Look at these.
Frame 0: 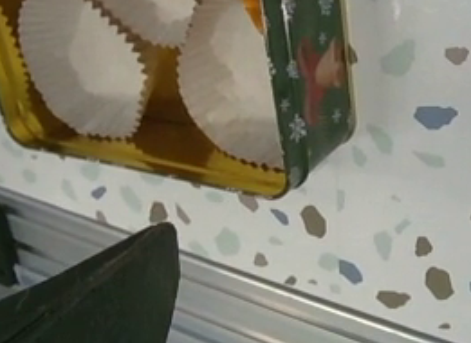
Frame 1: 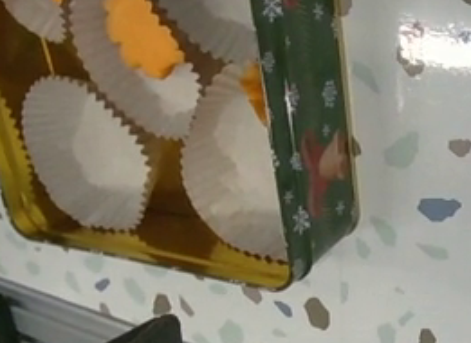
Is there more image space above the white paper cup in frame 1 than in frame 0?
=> Yes.
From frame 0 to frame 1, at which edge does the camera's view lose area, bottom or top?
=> Bottom.
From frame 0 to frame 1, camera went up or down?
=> Up.
